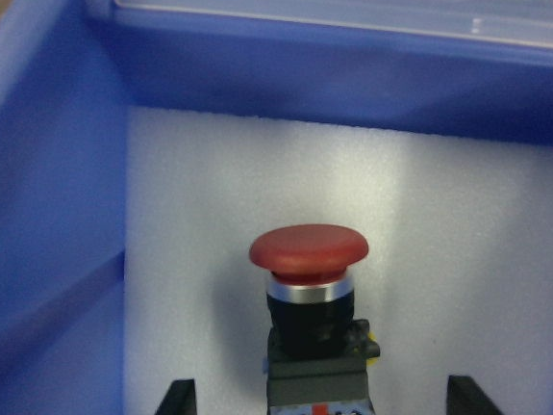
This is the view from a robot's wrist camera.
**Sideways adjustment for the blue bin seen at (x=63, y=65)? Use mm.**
From here, 69 millimeters left.

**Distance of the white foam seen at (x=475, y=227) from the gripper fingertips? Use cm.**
roughly 8.6 centimeters

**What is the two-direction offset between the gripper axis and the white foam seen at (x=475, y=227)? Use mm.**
Move the gripper 61 millimeters right and 57 millimeters up.

